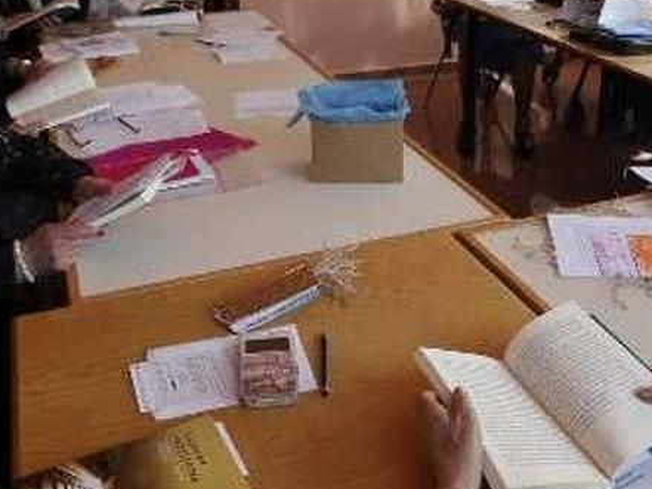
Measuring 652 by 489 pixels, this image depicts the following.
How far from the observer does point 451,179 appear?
78.2 inches

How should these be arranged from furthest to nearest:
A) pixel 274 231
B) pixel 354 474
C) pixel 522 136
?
pixel 522 136, pixel 274 231, pixel 354 474

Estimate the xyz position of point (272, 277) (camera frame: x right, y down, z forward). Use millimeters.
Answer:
(-87, 54, 1533)

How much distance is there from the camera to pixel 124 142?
2293mm

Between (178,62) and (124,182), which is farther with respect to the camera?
(178,62)

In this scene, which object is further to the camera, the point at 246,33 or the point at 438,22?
the point at 438,22

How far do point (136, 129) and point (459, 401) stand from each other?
4.96ft

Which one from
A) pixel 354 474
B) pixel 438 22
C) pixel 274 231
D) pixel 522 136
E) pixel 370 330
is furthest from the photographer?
pixel 438 22

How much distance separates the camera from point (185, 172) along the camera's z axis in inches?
80.2

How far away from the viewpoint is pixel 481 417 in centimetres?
111

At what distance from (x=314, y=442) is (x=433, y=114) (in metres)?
3.98

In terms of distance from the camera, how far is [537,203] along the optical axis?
3721 mm

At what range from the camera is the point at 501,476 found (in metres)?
1.00

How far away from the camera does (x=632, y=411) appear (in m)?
1.08

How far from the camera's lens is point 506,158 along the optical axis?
425cm

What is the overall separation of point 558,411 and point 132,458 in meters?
0.52

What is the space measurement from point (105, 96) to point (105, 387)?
1499mm

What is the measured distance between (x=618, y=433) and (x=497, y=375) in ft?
0.64

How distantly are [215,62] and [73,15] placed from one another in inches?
42.6

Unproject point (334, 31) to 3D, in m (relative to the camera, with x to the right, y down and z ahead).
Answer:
(0.06, -1.30, 5.54)

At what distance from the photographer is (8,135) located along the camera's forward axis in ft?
7.06

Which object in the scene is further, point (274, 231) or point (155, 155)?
point (155, 155)

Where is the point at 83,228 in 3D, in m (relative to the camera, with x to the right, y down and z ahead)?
(-0.43, -0.03, 1.68)
